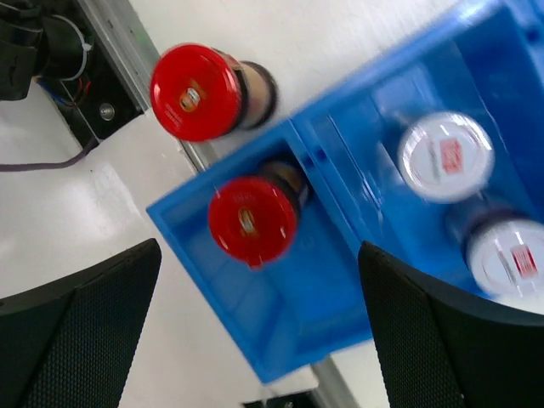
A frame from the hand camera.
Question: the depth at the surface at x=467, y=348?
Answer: Looking through the camera, the surface at x=467, y=348 is about 2.6 in away.

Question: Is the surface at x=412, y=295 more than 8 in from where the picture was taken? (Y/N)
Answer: N

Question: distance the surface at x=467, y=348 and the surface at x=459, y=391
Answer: The surface at x=459, y=391 lies at a distance from the surface at x=467, y=348 of about 0.5 in.

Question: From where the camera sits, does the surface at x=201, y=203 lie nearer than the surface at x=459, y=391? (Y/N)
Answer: N

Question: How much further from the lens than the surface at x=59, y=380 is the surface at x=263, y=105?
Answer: Relative to the surface at x=59, y=380, the surface at x=263, y=105 is further back by 8.4 in.

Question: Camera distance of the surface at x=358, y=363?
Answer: The camera sees the surface at x=358, y=363 at a depth of 16.6 in.

